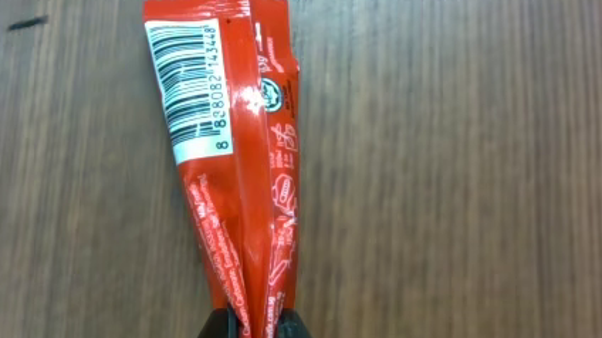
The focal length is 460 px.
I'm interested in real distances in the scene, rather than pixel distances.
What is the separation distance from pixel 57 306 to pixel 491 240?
0.099 metres

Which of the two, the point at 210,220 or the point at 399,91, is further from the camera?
the point at 399,91

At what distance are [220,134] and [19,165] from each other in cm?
5.0

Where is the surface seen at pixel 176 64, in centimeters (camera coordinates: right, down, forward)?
(-2.6, -2.2, 9.5)

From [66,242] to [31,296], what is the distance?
0.046 ft

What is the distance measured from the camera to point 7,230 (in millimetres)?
100

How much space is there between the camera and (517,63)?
0.378 ft

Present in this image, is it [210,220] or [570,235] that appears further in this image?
[570,235]

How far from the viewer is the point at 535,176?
113mm

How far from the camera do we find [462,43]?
0.115 meters

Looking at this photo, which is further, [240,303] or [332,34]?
[332,34]

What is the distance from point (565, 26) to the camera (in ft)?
0.386

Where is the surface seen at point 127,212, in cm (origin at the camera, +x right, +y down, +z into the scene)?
(-4.0, 1.0, 10.2)

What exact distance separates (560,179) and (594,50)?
0.033m

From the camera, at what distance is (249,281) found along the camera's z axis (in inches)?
3.53

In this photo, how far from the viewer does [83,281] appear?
100 millimetres

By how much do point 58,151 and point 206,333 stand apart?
5.7cm

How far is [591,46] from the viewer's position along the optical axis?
11.7 cm

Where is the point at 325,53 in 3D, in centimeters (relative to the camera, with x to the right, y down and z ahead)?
(0.6, -2.8, 11.1)

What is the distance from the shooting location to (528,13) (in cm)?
11.7
